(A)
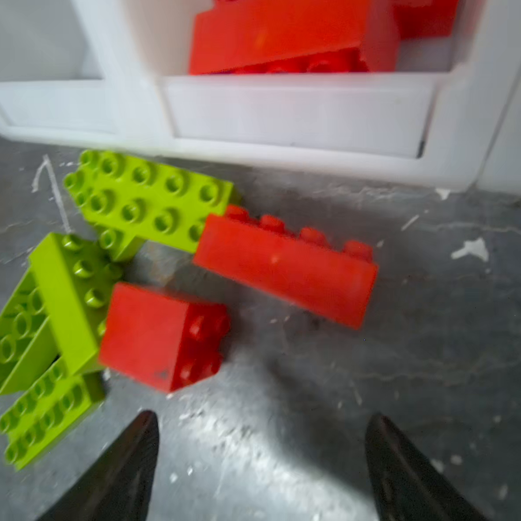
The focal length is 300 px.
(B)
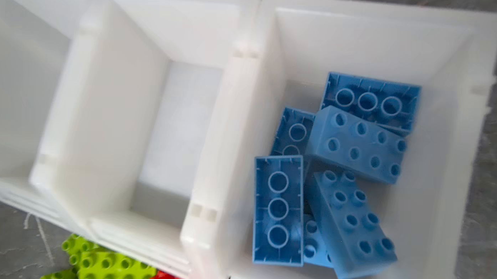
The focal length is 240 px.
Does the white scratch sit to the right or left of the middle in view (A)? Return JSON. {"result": "right"}
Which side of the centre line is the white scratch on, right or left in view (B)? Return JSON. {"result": "left"}
